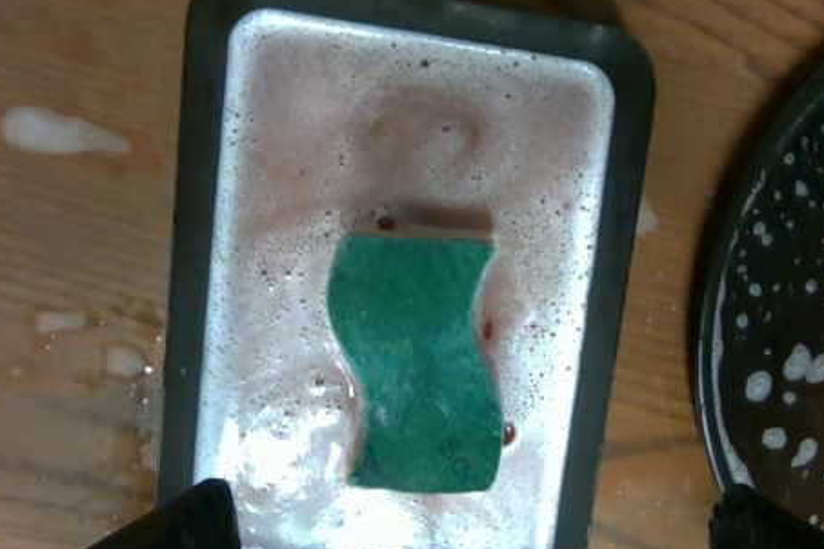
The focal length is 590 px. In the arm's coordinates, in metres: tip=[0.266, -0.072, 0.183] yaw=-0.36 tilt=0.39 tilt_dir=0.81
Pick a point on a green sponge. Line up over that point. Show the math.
Green sponge: pixel (419, 362)
Going straight down, the gripper lands at: (414, 345)
Offset right in the picture: about 0.002 m
Offset up in the picture: about -0.008 m
Picture right, in the arm's axes = (cos(yaw), sin(yaw)) = (cos(-0.36), sin(-0.36)) = (0.936, -0.352)
Picture up, in the arm's axes = (-sin(yaw), cos(yaw)) = (0.352, 0.936)
Move = offset right * picture right + offset up * picture up = 0.002 * (0.936, -0.352) + (-0.008) * (0.352, 0.936) = (-0.001, -0.008) m
New position = tip + move = (0.266, -0.072) + (-0.001, -0.008) = (0.265, -0.080) m
Distance to move = sqrt((-0.001)^2 + (-0.008)^2) = 0.008 m
Already lined up (within 0.02 m)? 0.008 < 0.02, so yes
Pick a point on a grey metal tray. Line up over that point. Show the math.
Grey metal tray: pixel (419, 142)
Going straight down, the gripper lands at: (414, 345)
Offset right in the picture: about 0.003 m
Offset up in the picture: about 0.089 m
Picture right, in the arm's axes = (cos(yaw), sin(yaw)) = (cos(-0.36), sin(-0.36)) = (0.936, -0.352)
Picture up, in the arm's axes = (-sin(yaw), cos(yaw)) = (0.352, 0.936)
Move = offset right * picture right + offset up * picture up = 0.003 * (0.936, -0.352) + 0.089 * (0.352, 0.936) = (0.034, 0.082) m
New position = tip + move = (0.266, -0.072) + (0.034, 0.082) = (0.300, 0.010) m
Distance to move = sqrt(0.034^2 + 0.082^2) = 0.089 m
Already lined up (within 0.02 m)? 0.089 >= 0.02, so no
